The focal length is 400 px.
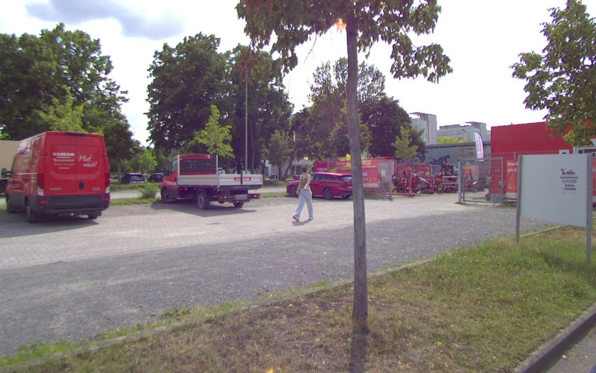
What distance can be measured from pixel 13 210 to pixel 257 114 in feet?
160

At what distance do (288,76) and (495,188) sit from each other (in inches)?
794

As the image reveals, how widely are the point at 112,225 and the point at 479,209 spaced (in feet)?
42.7

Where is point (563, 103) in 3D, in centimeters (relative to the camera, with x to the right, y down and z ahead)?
(581, -175, 870)

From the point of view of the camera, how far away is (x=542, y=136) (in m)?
19.1

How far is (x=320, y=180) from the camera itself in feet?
72.6

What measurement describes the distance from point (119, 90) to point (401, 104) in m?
43.1

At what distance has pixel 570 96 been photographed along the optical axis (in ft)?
27.9

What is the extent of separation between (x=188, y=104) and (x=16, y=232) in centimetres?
4973

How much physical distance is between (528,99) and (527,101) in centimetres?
7

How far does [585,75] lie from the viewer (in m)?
7.94

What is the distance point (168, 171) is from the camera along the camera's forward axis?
1854cm

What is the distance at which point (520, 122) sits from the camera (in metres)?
19.8

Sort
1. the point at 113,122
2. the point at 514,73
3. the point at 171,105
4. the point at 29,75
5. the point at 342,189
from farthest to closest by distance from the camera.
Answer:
the point at 171,105 > the point at 29,75 > the point at 113,122 > the point at 342,189 > the point at 514,73

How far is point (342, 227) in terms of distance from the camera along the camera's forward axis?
10819mm

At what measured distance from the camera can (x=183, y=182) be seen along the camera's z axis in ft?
56.4

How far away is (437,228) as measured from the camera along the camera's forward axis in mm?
10096

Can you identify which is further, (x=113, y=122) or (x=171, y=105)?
(x=171, y=105)

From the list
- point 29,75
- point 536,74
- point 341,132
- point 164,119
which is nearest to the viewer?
point 536,74

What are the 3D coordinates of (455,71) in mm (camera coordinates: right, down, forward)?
(1288, -907, 3228)

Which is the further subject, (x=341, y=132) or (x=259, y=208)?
(x=341, y=132)

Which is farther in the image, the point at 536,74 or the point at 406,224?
the point at 406,224

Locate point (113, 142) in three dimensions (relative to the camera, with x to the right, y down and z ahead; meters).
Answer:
(-15.95, -3.65, 33.94)
